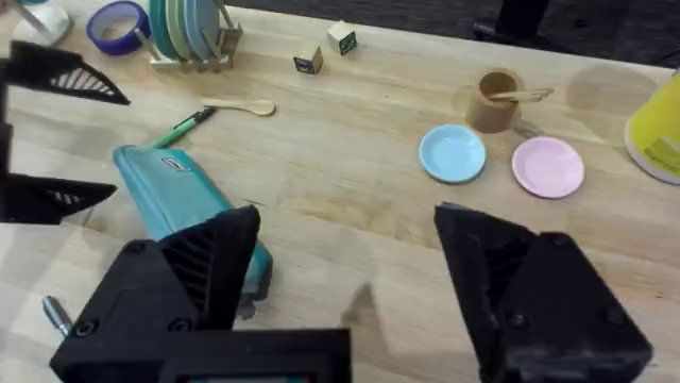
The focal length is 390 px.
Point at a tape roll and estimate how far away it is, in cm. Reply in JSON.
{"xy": [115, 25], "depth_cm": 65.7}
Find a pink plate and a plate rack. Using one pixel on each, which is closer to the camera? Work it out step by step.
Pink plate: pixel (547, 168), depth ≈ 45.9 cm
Plate rack: pixel (196, 63), depth ≈ 58.1 cm
Depths: 45.9 < 58.1
Closer to the camera: pink plate
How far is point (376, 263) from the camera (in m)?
0.443
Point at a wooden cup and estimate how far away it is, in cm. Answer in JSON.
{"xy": [496, 98], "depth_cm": 45.7}
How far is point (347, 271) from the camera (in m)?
0.443
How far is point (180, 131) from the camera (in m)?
0.541
